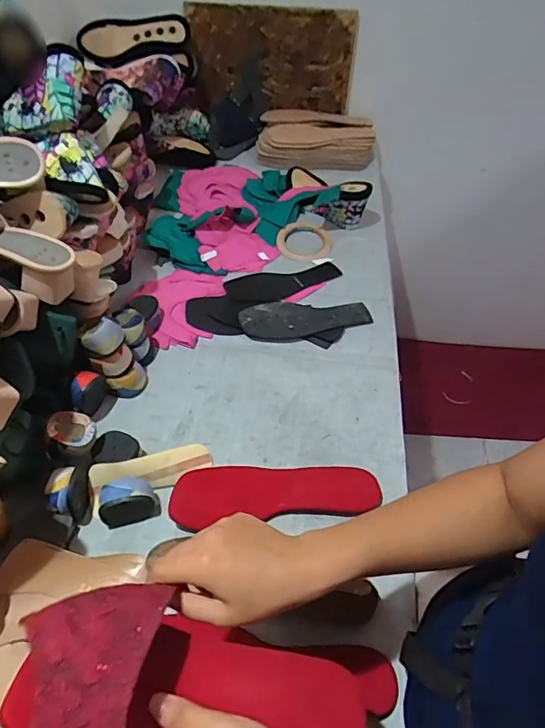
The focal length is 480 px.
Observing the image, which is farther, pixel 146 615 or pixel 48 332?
pixel 48 332

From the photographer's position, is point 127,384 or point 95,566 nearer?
point 95,566

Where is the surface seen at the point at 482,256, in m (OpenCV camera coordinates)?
(0.734, -0.375, 1.682)

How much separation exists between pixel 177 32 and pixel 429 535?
1157 mm

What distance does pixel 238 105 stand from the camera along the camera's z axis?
1163mm

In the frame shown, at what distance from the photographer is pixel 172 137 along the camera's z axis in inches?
42.61

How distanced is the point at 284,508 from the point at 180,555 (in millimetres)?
238

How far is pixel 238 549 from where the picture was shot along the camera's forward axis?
1.129 ft

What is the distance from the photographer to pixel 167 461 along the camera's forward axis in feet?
1.97

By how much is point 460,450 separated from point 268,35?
1.28 meters

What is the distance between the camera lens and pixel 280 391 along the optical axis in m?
0.69

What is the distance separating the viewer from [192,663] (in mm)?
340

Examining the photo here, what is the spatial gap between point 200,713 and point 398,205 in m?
1.47

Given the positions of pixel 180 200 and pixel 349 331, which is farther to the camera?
pixel 180 200

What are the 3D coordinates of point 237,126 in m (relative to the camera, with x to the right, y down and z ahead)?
(-0.085, -0.580, 1.174)

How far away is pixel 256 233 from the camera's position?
3.085 feet

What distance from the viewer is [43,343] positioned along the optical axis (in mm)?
597

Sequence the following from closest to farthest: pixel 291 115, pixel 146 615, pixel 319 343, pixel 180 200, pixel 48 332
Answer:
pixel 146 615 → pixel 48 332 → pixel 319 343 → pixel 180 200 → pixel 291 115

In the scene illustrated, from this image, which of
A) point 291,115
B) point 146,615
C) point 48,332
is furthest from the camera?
point 291,115

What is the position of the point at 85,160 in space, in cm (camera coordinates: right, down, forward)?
(-25.0, -27.1, 64.2)

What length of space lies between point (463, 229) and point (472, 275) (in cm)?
19.1

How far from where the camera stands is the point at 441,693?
369 millimetres

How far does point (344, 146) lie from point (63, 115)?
0.66 metres
